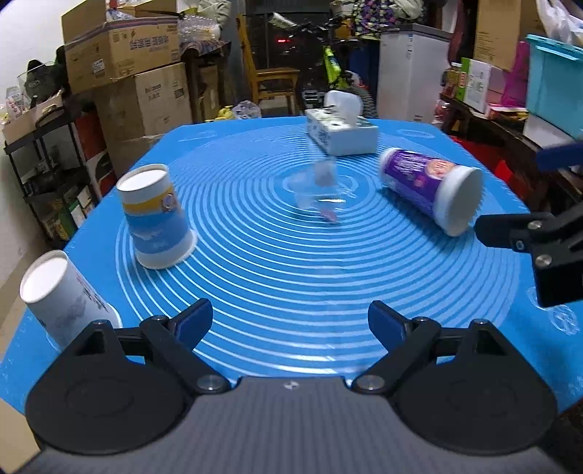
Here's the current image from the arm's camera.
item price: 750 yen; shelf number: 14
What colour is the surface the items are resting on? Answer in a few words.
Blue with pale rings

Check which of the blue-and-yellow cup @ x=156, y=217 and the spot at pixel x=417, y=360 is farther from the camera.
the blue-and-yellow cup @ x=156, y=217

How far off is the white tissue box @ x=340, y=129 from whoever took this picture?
38.7 cm

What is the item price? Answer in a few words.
750 yen

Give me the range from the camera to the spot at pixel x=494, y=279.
21.2 cm

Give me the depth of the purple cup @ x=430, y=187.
24.5 cm

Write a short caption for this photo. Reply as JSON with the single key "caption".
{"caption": "Several containers spread out on a table in a cluttered room, seen past a black gripper"}

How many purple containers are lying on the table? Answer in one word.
One

